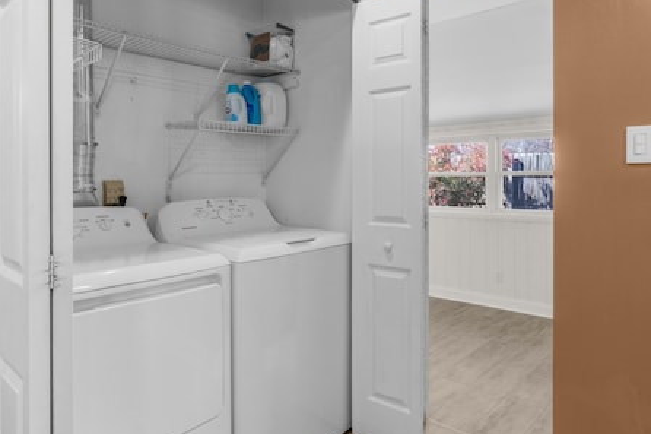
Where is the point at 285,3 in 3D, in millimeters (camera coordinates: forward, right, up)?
(2644, -237, 1269)

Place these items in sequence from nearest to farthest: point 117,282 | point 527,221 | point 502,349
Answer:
point 117,282, point 502,349, point 527,221

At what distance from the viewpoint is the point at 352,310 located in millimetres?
2366

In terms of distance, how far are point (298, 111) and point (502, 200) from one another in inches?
113

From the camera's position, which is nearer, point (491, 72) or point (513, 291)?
point (491, 72)

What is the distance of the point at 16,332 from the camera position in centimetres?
109

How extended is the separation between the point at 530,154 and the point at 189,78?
11.2 ft

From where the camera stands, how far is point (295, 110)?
264 cm

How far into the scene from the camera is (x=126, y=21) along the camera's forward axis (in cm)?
220

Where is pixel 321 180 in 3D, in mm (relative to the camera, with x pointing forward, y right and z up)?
(2535, -16, 208)

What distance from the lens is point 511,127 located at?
14.6ft

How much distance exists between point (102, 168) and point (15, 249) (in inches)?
45.9

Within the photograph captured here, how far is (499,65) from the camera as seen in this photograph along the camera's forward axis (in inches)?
145

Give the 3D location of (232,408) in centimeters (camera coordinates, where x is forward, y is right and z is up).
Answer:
(190, -36, -75)

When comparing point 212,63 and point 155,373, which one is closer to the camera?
point 155,373

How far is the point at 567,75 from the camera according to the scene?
5.62ft

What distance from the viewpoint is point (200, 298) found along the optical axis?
1.74 meters

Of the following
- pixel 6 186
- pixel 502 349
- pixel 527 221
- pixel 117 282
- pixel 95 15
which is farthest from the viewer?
pixel 527 221

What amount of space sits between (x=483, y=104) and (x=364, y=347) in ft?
9.75

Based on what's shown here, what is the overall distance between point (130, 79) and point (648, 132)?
7.26 feet

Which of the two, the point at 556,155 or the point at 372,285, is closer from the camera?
the point at 556,155

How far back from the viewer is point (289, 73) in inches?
103

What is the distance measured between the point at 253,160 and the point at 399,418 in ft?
5.25
